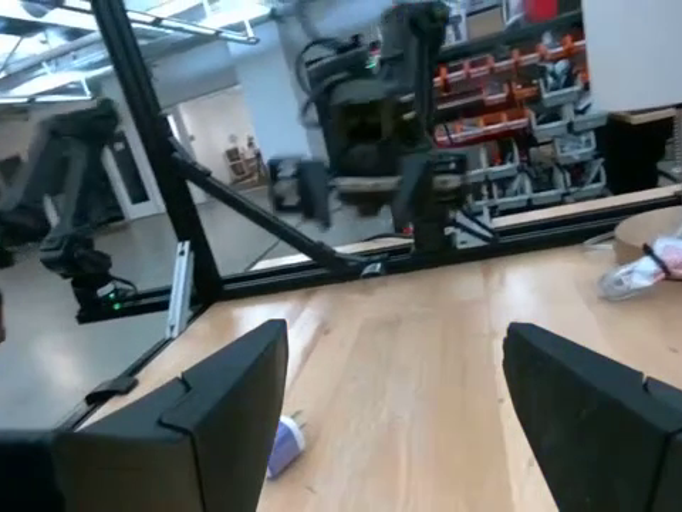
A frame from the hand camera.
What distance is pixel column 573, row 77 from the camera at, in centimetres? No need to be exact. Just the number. 189
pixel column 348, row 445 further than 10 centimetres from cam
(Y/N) Y
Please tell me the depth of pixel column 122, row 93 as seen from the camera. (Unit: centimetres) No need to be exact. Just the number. 67
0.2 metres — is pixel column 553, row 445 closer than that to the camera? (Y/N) Y
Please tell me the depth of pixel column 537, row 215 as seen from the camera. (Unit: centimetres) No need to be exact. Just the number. 74
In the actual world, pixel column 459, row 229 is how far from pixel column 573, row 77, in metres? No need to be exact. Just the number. 1.63
